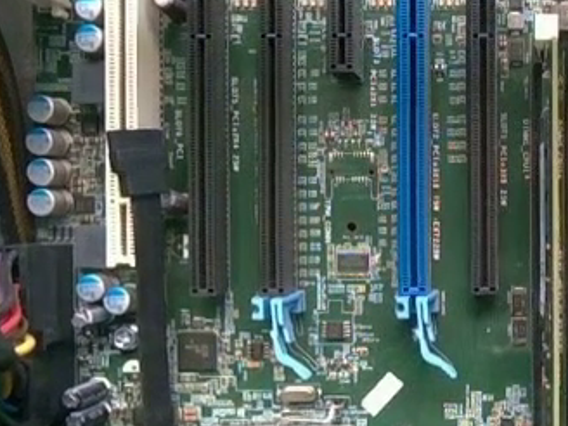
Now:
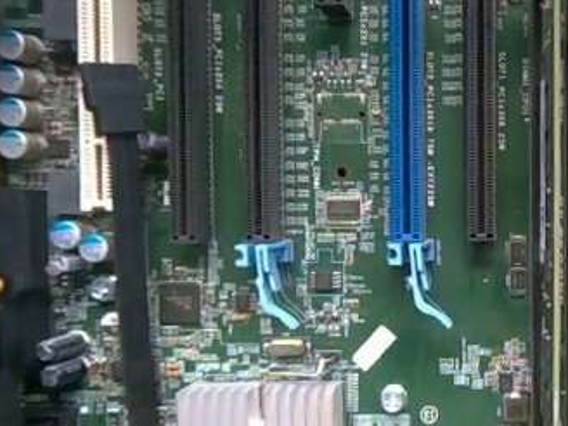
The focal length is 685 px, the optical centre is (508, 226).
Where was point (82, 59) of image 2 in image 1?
[109, 123]
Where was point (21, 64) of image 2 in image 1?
[50, 126]
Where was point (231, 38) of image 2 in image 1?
[247, 101]
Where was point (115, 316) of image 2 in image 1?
[135, 363]
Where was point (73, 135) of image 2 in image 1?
[98, 193]
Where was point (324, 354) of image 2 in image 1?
[335, 400]
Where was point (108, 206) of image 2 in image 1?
[131, 263]
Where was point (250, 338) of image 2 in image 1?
[264, 385]
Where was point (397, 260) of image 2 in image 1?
[404, 313]
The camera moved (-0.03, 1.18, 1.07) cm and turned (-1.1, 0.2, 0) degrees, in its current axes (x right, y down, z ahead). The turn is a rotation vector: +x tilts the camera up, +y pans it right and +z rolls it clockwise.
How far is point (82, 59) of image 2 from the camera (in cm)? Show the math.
Match in image 1: (109, 123)
Lens distortion: too large to triangulate
Estimated depth: about 17.9 cm
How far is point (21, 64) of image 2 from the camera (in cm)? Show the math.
Match in image 1: (50, 126)
Lens distortion: too large to triangulate
Estimated depth: about 19.1 cm
